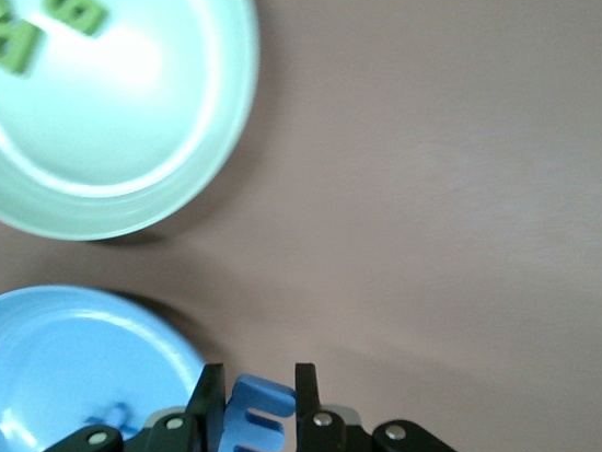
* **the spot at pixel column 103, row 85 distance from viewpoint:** 9.8 inches
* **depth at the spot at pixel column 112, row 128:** 10.0 inches
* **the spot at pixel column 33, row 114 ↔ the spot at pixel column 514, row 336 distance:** 13.0 inches
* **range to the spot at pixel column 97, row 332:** 10.5 inches
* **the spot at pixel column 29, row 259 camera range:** 10.5 inches
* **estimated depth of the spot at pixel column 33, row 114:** 10.0 inches
